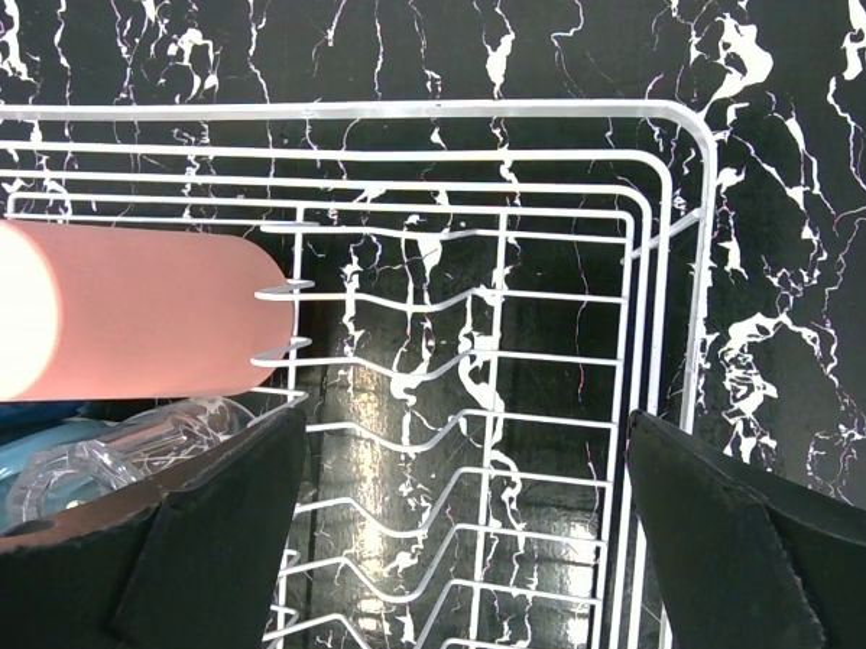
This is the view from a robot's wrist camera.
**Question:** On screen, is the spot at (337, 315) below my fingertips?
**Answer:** no

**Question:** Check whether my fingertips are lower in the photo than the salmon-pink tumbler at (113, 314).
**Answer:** yes

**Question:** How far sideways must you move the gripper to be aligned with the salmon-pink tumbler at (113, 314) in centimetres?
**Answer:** 12.3 centimetres to the left

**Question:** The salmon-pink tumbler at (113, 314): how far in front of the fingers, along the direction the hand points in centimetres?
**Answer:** about 5.7 centimetres

